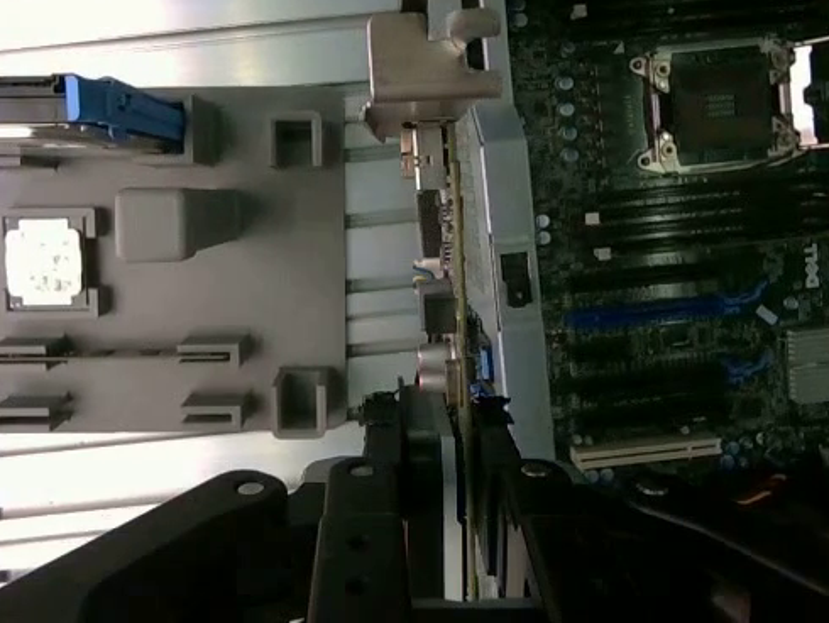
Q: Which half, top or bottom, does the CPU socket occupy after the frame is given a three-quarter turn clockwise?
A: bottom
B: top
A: B: top
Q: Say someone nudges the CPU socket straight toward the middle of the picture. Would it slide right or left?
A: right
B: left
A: B: left
